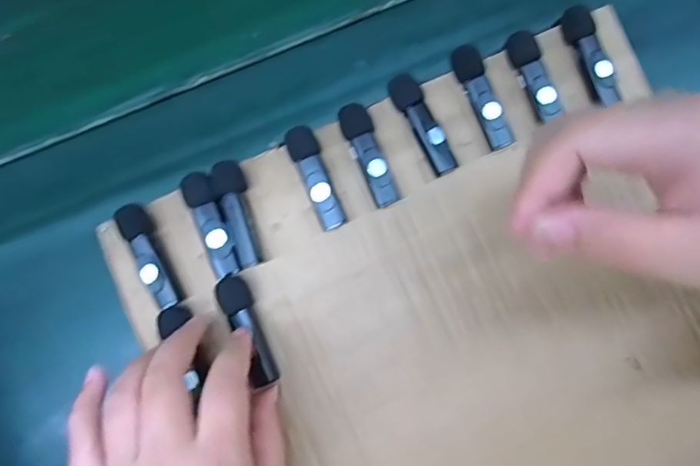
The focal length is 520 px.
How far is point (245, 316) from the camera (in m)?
0.295
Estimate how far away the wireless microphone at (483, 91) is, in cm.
31.3
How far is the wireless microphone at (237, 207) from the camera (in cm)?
30.9
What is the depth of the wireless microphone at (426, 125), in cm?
31.2
